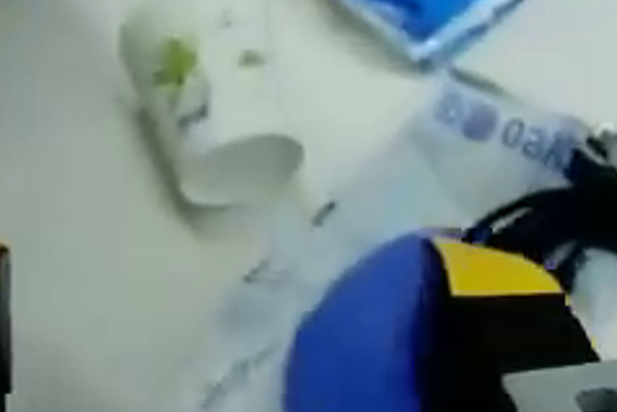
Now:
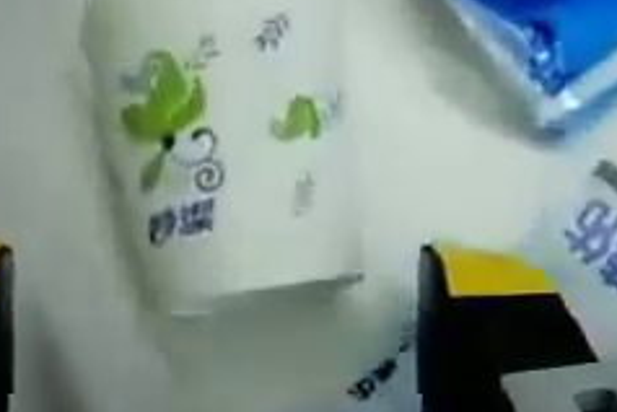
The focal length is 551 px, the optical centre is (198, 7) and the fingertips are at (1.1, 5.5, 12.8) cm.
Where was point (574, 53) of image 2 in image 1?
[433, 15]
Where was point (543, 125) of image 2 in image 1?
[415, 61]
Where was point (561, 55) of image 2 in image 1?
[424, 18]
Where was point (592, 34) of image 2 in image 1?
[446, 3]
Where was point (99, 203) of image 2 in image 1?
[136, 150]
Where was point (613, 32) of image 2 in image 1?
out of view
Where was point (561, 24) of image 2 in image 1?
[423, 0]
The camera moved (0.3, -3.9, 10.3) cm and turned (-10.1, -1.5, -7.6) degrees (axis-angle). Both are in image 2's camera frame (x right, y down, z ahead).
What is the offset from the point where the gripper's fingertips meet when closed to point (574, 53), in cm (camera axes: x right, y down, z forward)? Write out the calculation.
Same point in image 1: (433, 15)
Lens distortion: too large to triangulate
Depth by eye ≈ 14.4 cm
Right of the camera ≈ 11.8 cm
Down from the camera ≈ 1.4 cm
Offset = (right, down, depth) − fingertips = (11.8, 1.4, 14.4) − (1.1, 5.5, 12.8) = (10.7, -4.1, 1.6) cm
Between the fingers? no
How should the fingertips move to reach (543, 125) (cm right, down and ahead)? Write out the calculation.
Same point in image 1: (415, 61)
Lens distortion: too large to triangulate
Depth by eye ≈ 13.5 cm
Right of the camera ≈ 10.0 cm
Down from the camera ≈ 3.4 cm
Offset = (right, down, depth) − fingertips = (10.0, 3.4, 13.5) − (1.1, 5.5, 12.8) = (8.9, -2.1, 0.7) cm
Between the fingers? no
